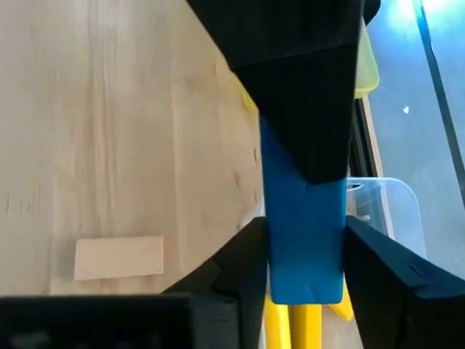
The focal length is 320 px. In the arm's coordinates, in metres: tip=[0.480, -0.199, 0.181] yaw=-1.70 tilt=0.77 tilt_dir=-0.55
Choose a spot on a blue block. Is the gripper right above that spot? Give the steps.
Blue block: at (304, 206)
Spot straight below the gripper: (304, 229)
Error right in the image ≈ -0.009 m
Error up in the image ≈ 0.003 m
Image right, in the arm's axes = (cos(yaw), sin(yaw)) = (cos(-1.70), sin(-1.70)) = (-0.129, -0.992)
Image up, in the arm's axes = (-sin(yaw), cos(yaw)) = (0.992, -0.129)
Move = error right × image right + error up × image up = -0.009 × (-0.129, -0.992) + 0.003 × (0.992, -0.129) = (0.004, 0.009) m
Goal = tip + move = (0.480, -0.199) + (0.004, 0.009) = (0.484, -0.190) m
Length of the move = √(0.004² + 0.009²) = 0.010 m
Lined up (within 0.02 m)? 0.010 < 0.02, so yes
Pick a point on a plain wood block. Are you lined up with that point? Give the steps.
Plain wood block: at (112, 257)
Spot straight below the gripper: (304, 229)
Error right in the image ≈ -0.074 m
Error up in the image ≈ -0.002 m
Image right, in the arm's axes = (cos(yaw), sin(yaw)) = (cos(-1.70), sin(-1.70)) = (-0.129, -0.992)
Image up, in the arm's axes = (-sin(yaw), cos(yaw)) = (0.992, -0.129)
Move = error right × image right + error up × image up = -0.074 × (-0.129, -0.992) + (-0.002) × (0.992, -0.129) = (0.008, 0.074) m
Goal = tip + move = (0.480, -0.199) + (0.008, 0.074) = (0.488, -0.125) m
Length of the move = √(0.008² + 0.074²) = 0.074 m
Lined up (within 0.02 m)? 0.074 ≥ 0.02, so no
